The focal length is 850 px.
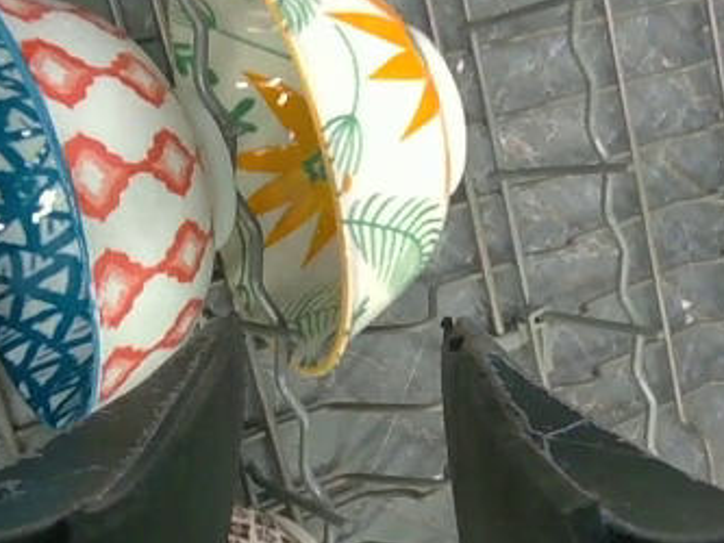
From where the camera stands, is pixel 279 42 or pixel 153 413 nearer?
pixel 153 413

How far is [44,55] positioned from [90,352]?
68 mm

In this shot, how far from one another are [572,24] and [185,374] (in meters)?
0.273

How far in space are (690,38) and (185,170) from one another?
0.926 feet

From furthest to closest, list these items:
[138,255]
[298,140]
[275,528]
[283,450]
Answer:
[283,450] > [298,140] > [275,528] > [138,255]

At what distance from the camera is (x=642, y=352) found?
388 mm

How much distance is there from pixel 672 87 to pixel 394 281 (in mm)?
233

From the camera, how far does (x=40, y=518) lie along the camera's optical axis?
6.6 cm

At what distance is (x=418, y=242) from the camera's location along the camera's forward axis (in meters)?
0.208

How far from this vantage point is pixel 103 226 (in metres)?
0.170

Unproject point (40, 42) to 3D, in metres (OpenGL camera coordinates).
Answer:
(-0.067, 0.048, -0.174)

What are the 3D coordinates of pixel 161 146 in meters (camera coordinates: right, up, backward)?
(-0.044, 0.027, -0.185)

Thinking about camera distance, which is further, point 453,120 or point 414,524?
point 414,524

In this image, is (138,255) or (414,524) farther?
(414,524)

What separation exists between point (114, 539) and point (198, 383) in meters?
0.049

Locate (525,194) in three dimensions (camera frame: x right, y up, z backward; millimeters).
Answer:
(67, 32, -352)

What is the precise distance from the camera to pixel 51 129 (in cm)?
16.6

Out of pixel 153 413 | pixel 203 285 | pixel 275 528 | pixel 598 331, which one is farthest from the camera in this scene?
pixel 598 331

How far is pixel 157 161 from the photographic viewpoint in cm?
18.3

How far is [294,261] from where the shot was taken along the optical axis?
0.264m

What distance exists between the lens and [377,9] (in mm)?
201

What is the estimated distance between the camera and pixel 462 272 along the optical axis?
0.342m

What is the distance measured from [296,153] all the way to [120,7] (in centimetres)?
7.5
